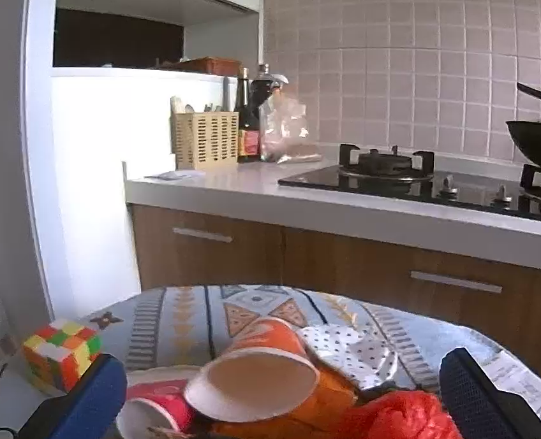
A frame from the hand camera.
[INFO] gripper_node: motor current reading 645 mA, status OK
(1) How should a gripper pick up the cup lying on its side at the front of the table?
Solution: Gently, without squashing its sides
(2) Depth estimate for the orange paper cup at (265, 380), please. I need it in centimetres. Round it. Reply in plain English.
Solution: The distance from the camera to the orange paper cup at (265, 380) is 26 cm.
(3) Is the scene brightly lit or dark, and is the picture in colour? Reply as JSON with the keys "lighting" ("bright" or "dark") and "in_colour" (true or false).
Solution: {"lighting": "bright", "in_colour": true}
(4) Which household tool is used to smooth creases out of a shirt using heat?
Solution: An iron
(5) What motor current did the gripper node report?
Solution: 645 mA
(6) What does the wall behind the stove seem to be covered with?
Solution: It seems to be covered with ceramic tiles.
